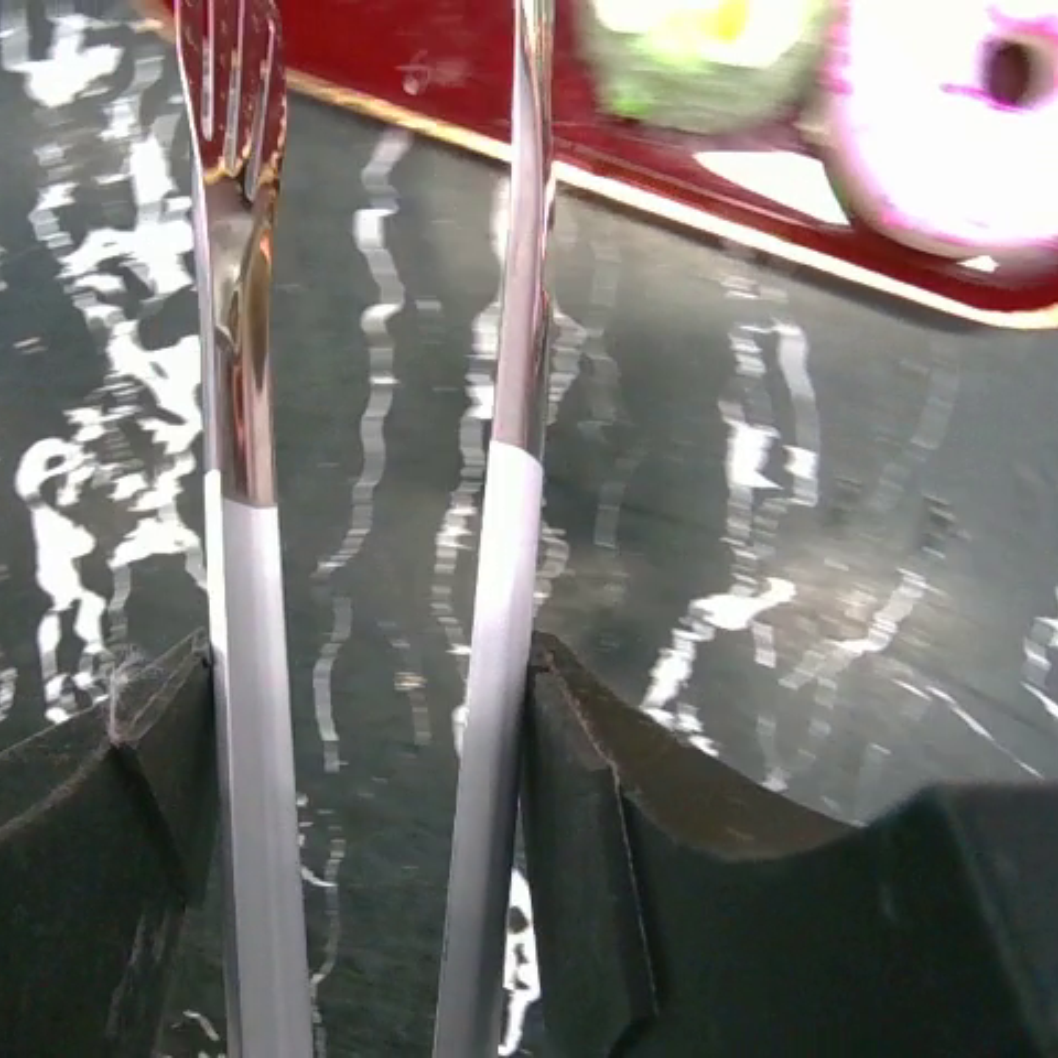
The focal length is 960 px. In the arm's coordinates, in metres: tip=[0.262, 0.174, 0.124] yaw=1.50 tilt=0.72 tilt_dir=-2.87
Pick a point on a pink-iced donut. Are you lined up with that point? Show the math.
Pink-iced donut: at (1006, 89)
Spot straight below the gripper: (370, 651)
Error right in the picture ≈ 0.101 m
Error up in the picture ≈ 0.094 m
Picture right, in the arm's axes = (cos(yaw), sin(yaw)) = (cos(1.50), sin(1.50)) = (0.071, 0.997)
Picture up, in the arm's axes = (-sin(yaw), cos(yaw)) = (-0.997, 0.071)
Move = error right × picture right + error up × picture up = 0.101 × (0.071, 0.997) + 0.094 × (-0.997, 0.071) = (-0.087, 0.107) m
Goal = tip + move = (0.262, 0.174) + (-0.087, 0.107) = (0.175, 0.281) m
Distance to move = √((-0.087)² + 0.107²) = 0.138 m
Lined up (within 0.02 m)? 0.138 ≥ 0.02, so no
